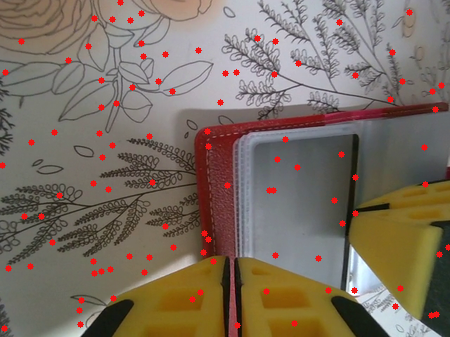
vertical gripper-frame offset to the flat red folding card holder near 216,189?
up by 0.9 in
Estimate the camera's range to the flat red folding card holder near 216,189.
3.8 in
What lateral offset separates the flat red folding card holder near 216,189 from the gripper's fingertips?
left by 0.2 in
